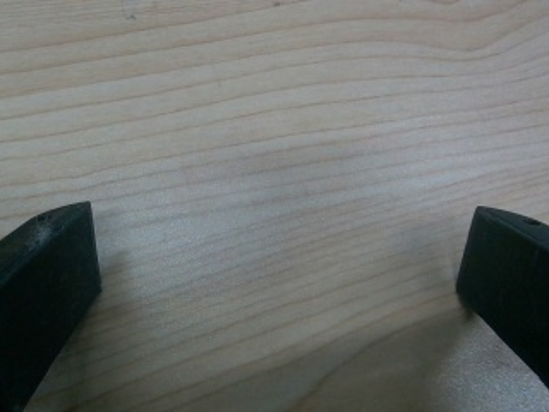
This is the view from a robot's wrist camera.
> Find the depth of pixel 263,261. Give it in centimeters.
Its depth is about 10.5 centimeters.
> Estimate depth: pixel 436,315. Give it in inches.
Depth: 4.1 inches.
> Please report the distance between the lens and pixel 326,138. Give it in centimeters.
Maybe 12.4 centimeters.
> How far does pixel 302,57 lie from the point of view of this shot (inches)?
Roughly 5.4 inches from the viewpoint.
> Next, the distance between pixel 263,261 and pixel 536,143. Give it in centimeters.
9.9 centimeters or so.
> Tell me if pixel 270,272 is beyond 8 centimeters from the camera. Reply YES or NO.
YES
